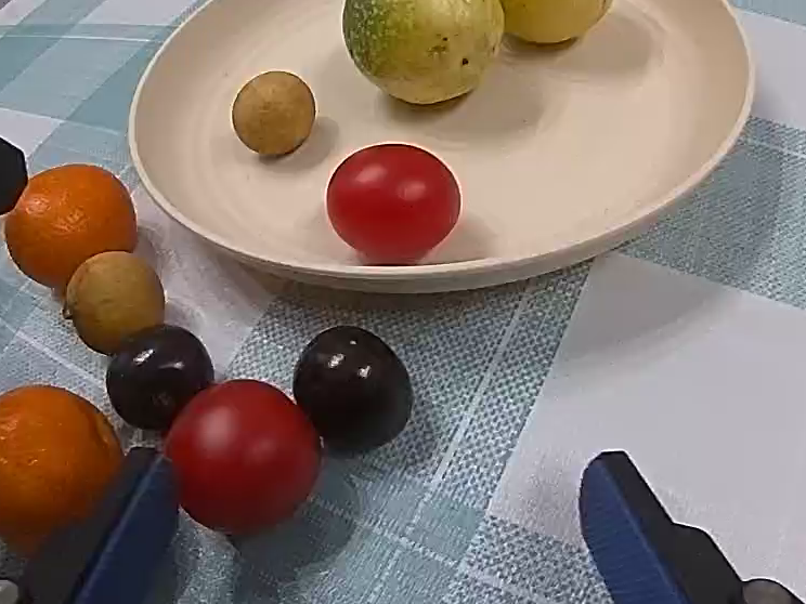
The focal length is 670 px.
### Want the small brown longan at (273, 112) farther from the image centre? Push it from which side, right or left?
Right

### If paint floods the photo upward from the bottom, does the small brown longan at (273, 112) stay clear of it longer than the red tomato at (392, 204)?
Yes

